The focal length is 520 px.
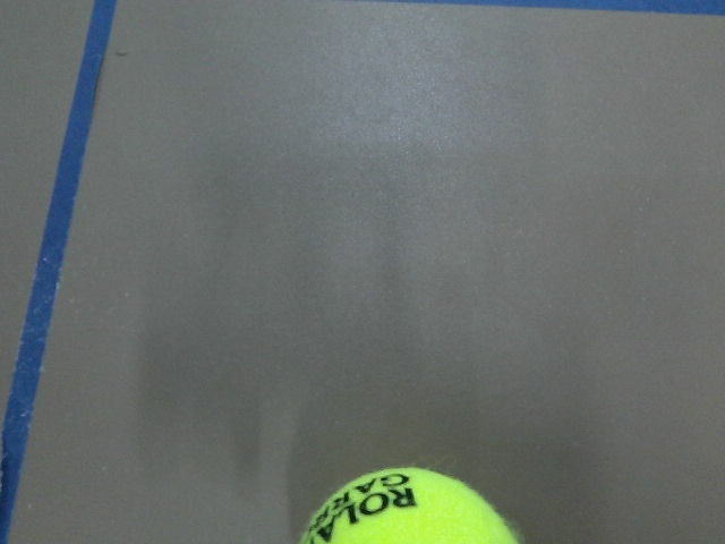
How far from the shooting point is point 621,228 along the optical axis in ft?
0.72

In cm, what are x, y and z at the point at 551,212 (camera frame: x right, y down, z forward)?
(7.9, -2.4, 22.0)

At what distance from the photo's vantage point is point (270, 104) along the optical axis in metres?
0.23

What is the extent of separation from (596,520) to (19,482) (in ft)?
0.69

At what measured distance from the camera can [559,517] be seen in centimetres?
19.0

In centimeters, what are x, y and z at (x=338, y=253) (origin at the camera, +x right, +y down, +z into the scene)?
(-1.0, -0.7, 21.4)

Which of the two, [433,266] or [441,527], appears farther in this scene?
[433,266]

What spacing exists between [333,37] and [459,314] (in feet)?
0.46

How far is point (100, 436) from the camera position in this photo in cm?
19.5

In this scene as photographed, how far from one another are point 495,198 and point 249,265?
0.11 meters

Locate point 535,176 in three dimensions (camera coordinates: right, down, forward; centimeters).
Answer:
(7.4, -4.0, 22.4)

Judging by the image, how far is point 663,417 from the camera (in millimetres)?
200

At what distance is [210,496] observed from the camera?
190mm

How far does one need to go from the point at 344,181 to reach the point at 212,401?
103mm

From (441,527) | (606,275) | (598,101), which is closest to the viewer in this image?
(441,527)

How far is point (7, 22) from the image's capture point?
0.24 metres

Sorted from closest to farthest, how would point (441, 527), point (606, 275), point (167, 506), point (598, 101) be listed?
point (441, 527) → point (167, 506) → point (606, 275) → point (598, 101)

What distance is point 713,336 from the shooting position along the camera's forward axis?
0.682ft

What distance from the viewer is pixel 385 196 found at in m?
0.22

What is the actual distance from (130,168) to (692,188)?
0.789ft

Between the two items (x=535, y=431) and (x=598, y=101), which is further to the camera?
(x=598, y=101)

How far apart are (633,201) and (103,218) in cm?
22.3
